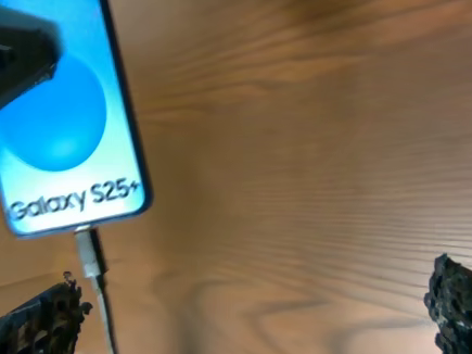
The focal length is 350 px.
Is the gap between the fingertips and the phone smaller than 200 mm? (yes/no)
Yes
